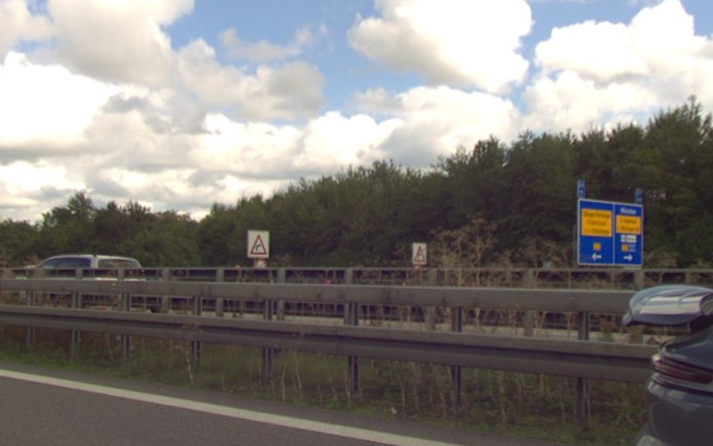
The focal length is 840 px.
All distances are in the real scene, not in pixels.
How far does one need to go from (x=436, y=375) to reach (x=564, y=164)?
6858 cm

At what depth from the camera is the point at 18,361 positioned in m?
12.7

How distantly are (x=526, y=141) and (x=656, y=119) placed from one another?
1121 cm

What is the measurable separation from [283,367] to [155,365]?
207cm

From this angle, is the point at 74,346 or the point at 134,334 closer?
the point at 134,334

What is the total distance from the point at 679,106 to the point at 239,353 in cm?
6781

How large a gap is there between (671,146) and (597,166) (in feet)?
20.5

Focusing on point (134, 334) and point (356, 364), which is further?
point (134, 334)

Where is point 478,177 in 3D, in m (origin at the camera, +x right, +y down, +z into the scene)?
(11.31, -4.06, 78.74)

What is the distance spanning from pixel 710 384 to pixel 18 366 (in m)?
10.8

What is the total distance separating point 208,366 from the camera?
10715mm

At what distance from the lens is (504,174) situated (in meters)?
76.0

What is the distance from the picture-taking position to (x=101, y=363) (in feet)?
39.0

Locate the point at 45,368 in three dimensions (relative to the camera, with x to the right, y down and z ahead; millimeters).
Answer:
(-4493, 2046, 11949)

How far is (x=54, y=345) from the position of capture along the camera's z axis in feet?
44.0

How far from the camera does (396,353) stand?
8317mm

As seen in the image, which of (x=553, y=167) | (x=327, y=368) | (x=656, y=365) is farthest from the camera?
(x=553, y=167)

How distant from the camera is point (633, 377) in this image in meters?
2.74

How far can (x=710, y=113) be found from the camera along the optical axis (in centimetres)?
7111

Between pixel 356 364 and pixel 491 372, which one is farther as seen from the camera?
pixel 356 364

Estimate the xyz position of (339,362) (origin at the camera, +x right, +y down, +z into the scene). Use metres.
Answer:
(-0.23, 1.72, 10.61)

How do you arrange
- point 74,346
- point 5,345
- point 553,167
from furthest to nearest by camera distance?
point 553,167 > point 5,345 > point 74,346

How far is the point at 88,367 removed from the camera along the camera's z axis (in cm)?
1186
